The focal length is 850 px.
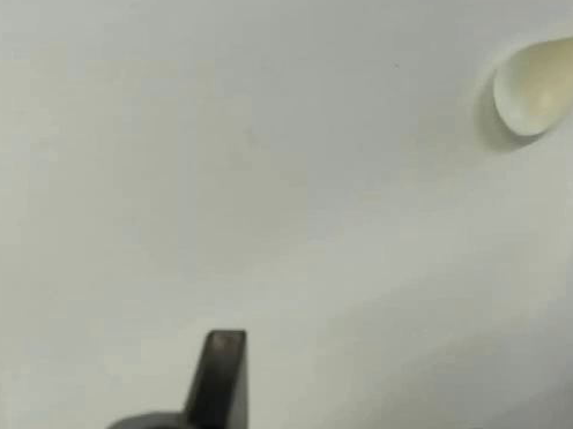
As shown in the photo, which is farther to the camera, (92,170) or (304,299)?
(304,299)

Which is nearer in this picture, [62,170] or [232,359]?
[232,359]

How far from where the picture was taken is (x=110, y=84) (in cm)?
32.3

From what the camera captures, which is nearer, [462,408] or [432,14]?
[432,14]

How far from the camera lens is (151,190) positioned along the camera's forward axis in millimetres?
333

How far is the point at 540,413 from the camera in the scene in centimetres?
39.9

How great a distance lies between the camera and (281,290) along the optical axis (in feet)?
1.160

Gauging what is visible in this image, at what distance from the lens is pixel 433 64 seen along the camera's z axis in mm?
355

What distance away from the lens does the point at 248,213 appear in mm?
344

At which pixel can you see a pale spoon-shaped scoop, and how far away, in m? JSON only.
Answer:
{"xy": [545, 82], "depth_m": 0.362}

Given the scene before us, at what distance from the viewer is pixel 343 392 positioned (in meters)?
0.369

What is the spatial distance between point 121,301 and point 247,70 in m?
0.103

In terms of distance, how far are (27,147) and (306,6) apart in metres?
0.120

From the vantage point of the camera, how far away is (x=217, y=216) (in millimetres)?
341

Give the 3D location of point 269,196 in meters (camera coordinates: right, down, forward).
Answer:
(-0.007, -0.007, 0.346)

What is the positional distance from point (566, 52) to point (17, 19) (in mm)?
221

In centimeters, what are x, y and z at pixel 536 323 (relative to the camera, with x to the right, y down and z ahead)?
(11.7, 5.1, 39.0)

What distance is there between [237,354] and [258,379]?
218 millimetres
